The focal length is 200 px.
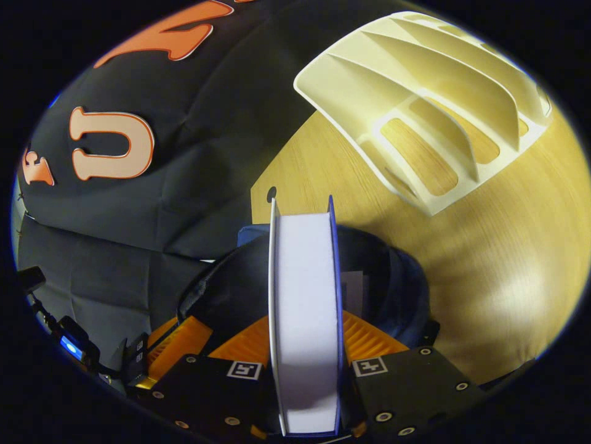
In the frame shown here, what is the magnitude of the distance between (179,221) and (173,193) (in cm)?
11.8

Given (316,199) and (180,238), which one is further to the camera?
(180,238)

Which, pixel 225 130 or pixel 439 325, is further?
pixel 225 130

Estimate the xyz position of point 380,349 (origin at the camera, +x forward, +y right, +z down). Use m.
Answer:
(0.077, 0.044, 0.071)

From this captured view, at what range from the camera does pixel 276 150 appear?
604mm

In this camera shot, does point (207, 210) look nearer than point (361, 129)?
No

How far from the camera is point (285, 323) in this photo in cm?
9.1

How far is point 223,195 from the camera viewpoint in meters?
0.667

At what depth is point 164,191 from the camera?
1.778 feet

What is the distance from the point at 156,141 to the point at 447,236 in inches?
23.69

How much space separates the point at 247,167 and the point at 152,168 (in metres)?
0.303

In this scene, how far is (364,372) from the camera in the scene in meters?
0.054

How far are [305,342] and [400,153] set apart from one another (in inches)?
12.80

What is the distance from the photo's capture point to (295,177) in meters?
0.510

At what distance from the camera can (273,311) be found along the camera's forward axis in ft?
0.302

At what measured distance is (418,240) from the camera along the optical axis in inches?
9.65

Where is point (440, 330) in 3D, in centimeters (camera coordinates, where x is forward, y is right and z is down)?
(18.1, 19.7, 15.7)

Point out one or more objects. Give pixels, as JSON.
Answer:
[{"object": "light wooden table", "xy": [495, 246]}]
